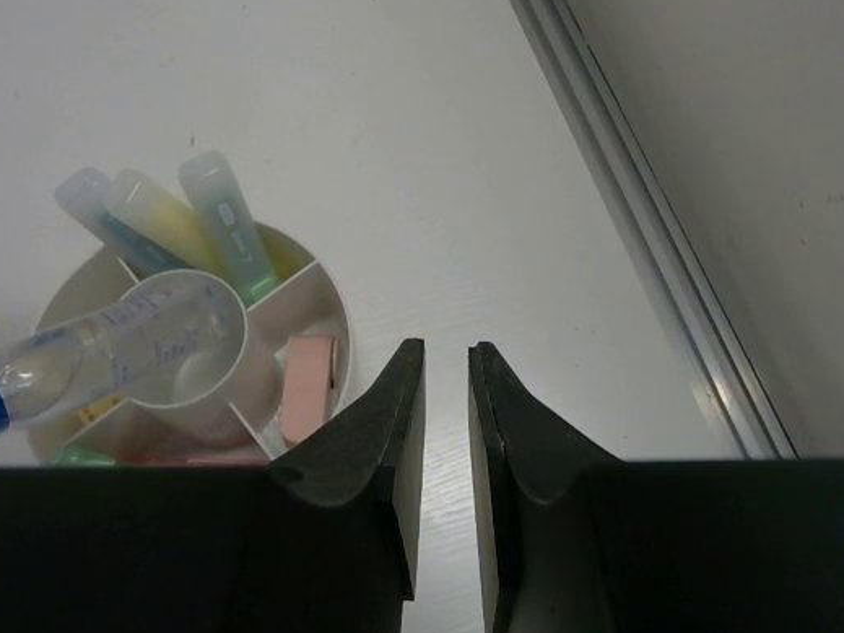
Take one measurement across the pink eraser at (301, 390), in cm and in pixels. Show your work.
True span ≈ 2.3 cm
Edge pixels: (283, 389), (330, 392)
Span in the image = √((330 - 283)² + (392 - 389)²) = 47 px
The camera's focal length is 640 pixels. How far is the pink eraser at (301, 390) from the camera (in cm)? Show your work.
Depth = focal length · true span / span in the image = 640 · 2.3 / 47 = 31.3 cm
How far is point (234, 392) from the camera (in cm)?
27.8
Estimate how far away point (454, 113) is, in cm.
48.1
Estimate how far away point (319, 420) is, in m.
0.31
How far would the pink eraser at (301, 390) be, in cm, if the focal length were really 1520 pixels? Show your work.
Depth = focal length · true span / span in the image = 1520 · 2.3 / 47 = 74.4 cm
